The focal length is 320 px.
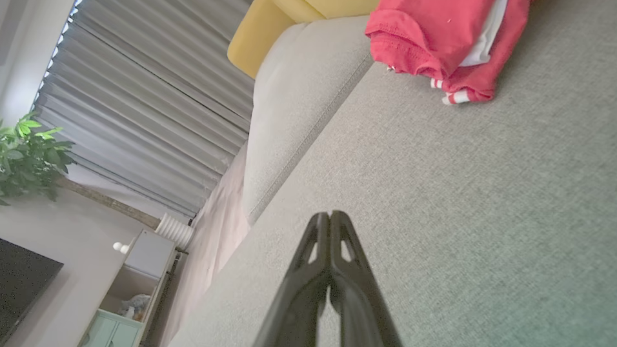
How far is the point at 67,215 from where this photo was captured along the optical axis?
118.98 inches

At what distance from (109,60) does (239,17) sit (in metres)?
1.403

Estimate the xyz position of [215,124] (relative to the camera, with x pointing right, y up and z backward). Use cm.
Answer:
(-106.4, 55.3, -375.8)

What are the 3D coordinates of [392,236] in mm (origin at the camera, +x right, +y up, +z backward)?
(53, -39, -194)

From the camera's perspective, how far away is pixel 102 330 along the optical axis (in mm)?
2060

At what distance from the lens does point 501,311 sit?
125 millimetres

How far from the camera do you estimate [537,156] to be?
5.72 inches

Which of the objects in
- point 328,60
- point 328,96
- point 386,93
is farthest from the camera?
point 328,60

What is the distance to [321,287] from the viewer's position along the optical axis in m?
0.074

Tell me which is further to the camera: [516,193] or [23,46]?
[23,46]

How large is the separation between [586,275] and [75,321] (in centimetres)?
303.3

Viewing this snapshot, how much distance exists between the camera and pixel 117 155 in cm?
378.9

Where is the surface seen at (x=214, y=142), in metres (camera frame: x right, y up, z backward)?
(-1.100, 0.355, -3.843)

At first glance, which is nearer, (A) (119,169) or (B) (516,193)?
(B) (516,193)

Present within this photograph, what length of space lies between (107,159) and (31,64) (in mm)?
1147

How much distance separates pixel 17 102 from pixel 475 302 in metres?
4.607

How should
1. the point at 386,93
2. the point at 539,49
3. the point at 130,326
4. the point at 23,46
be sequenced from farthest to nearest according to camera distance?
the point at 23,46 → the point at 130,326 → the point at 386,93 → the point at 539,49

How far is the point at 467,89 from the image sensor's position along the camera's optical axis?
0.637 ft

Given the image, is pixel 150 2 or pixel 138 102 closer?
pixel 150 2

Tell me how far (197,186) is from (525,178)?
163.49 inches

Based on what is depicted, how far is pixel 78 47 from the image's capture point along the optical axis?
10.949 ft

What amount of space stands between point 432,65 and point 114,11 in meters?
3.918

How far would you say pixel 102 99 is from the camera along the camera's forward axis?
354.5 cm
